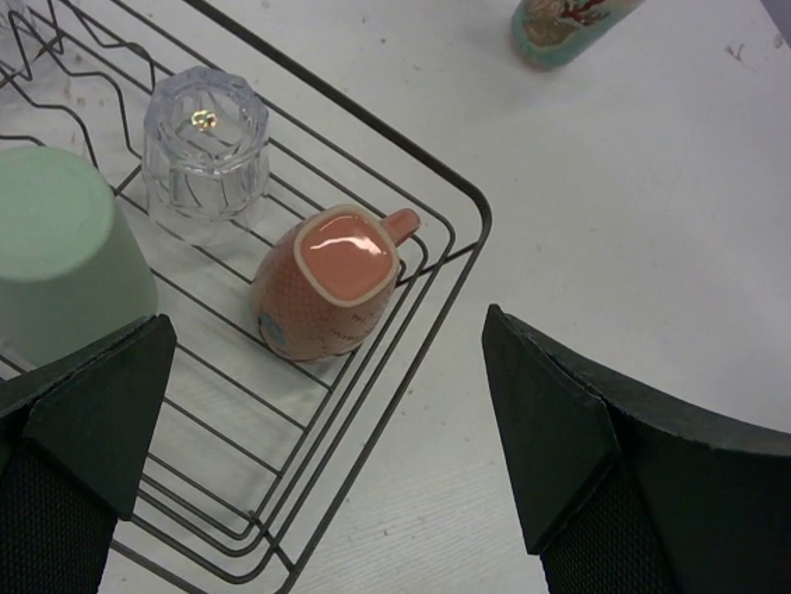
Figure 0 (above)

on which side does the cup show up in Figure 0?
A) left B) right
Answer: A)
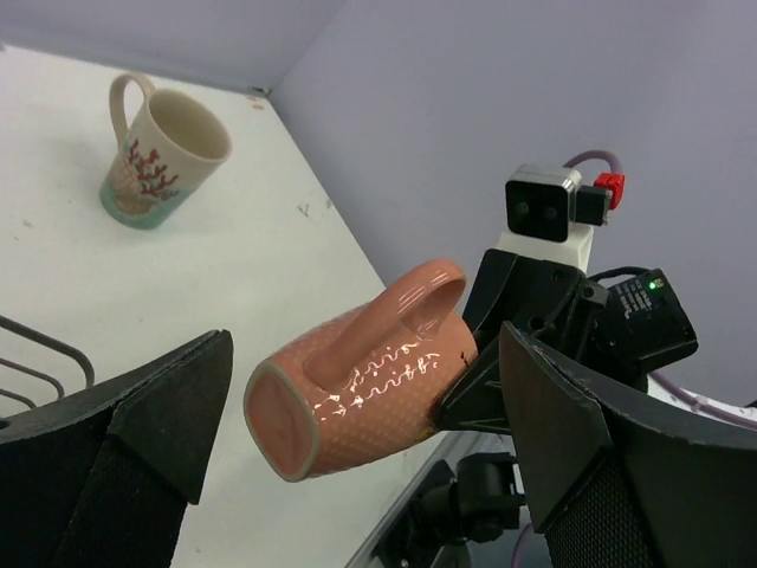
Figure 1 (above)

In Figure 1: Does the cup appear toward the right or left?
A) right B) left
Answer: B)
